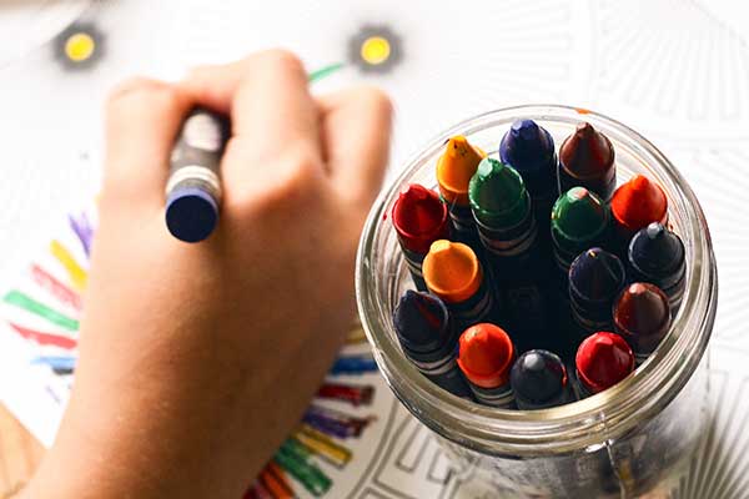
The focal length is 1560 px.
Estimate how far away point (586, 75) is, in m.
0.449
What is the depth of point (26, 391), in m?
0.430
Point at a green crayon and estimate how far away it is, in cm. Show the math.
Pixel: (578, 225)
Edges: (562, 272), (591, 191)
Span in the image = sqrt((591 - 562)^2 + (272 - 191)^2) = 86 px
Physical span ≈ 1.8 cm
Depth = focal length * physical span / span in the image = 1560 * 1.8 / 86 = 32.7 cm
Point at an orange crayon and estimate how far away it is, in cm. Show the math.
Pixel: (457, 185)
Edges: (456, 136), (465, 242)
Span in the image = sqrt((465 - 456)^2 + (242 - 136)^2) = 106 px
Physical span ≈ 2.3 cm
Depth = focal length * physical span / span in the image = 1560 * 2.3 / 106 = 33.8 cm
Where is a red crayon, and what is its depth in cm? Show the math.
Pixel: (420, 226)
Edges: (417, 287), (421, 186)
Span in the image = sqrt((421 - 417)^2 + (287 - 186)^2) = 101 px
Physical span ≈ 2.2 cm
Depth = focal length * physical span / span in the image = 1560 * 2.2 / 101 = 34.0 cm
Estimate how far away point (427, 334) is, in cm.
32.7
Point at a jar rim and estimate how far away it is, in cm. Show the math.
Pixel: (583, 411)
Edges: (386, 381), (713, 263)
Span in the image = sqrt((713 - 386)^2 + (381 - 263)^2) = 348 px
Physical span ≈ 7.3 cm
Depth = focal length * physical span / span in the image = 1560 * 7.3 / 348 = 32.7 cm
